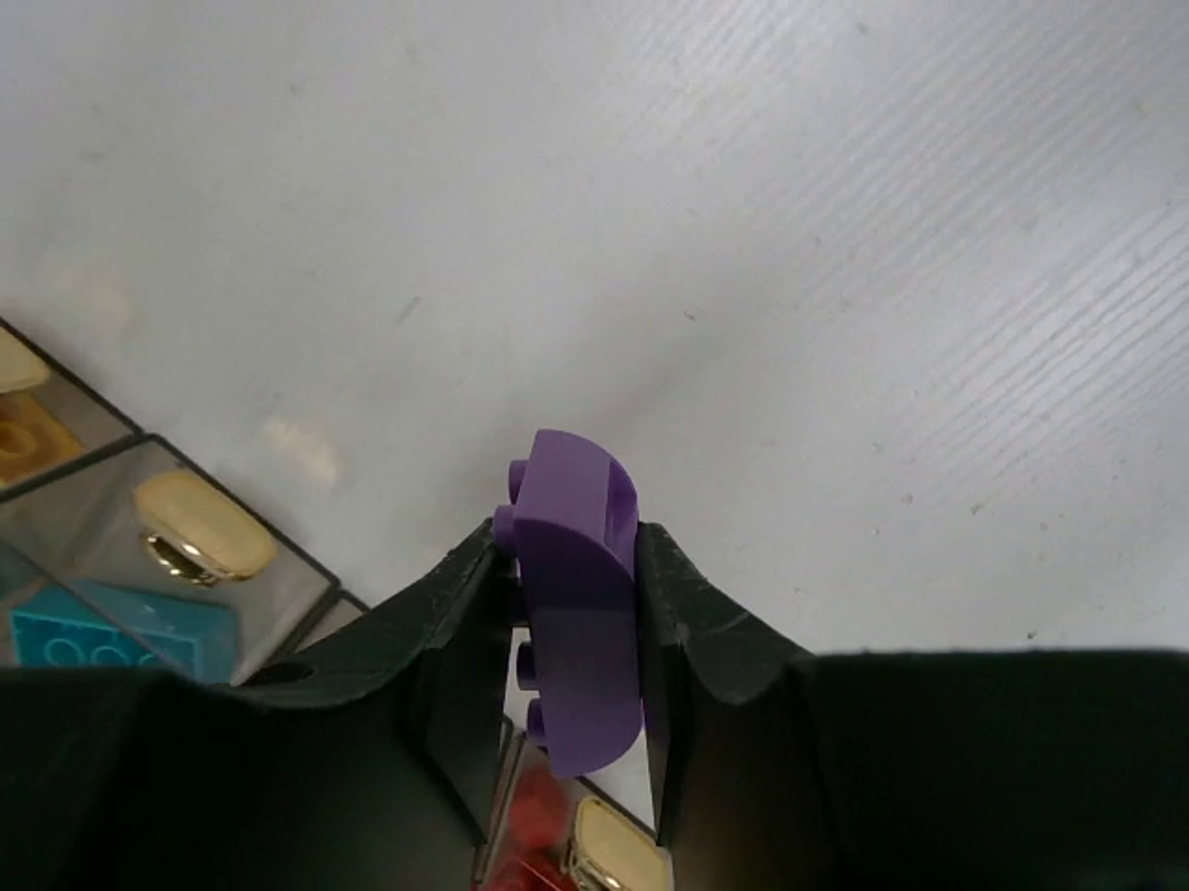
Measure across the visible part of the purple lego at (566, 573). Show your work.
Actual size: about 7.0 cm
Endpoints: (563, 432), (572, 776)
Apparent size = sqrt((572 - 563)^2 + (776 - 432)^2) = 344 px
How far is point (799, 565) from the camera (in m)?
0.227
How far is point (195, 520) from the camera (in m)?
0.200
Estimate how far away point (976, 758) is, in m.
0.031
